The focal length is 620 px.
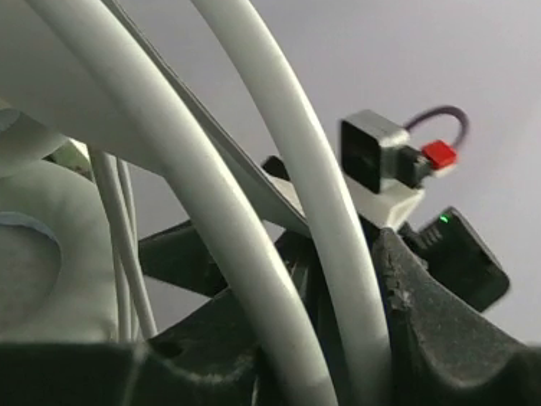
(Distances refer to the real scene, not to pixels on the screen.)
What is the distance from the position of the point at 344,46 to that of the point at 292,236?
732mm

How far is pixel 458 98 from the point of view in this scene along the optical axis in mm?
817

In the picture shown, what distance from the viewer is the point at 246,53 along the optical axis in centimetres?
9.5

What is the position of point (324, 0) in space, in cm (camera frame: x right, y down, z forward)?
(7.5, -27.6, 83.0)

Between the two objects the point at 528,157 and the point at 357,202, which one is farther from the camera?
the point at 528,157

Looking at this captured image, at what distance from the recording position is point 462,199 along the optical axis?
805 mm

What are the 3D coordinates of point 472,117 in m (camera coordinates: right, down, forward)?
(0.276, -0.116, 0.813)

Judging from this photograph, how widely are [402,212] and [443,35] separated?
0.527m

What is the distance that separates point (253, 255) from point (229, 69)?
77.0 cm

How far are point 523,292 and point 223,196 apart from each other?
801mm

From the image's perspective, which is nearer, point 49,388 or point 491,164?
point 49,388

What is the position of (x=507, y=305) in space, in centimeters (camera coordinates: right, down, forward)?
(31.3, 13.6, 79.6)

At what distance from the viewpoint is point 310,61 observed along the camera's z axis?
82.7 centimetres

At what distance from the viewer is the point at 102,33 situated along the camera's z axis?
0.262 feet

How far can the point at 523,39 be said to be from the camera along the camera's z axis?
0.815 meters

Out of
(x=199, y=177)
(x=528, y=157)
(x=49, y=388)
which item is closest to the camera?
(x=49, y=388)

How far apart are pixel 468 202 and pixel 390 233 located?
2.298ft

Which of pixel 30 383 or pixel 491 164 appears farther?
pixel 491 164

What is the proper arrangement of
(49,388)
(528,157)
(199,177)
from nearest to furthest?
1. (49,388)
2. (199,177)
3. (528,157)

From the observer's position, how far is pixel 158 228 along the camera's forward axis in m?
0.813

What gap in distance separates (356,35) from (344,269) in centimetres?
78.0

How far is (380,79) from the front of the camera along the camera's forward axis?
0.823 meters

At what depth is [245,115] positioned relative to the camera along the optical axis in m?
0.822
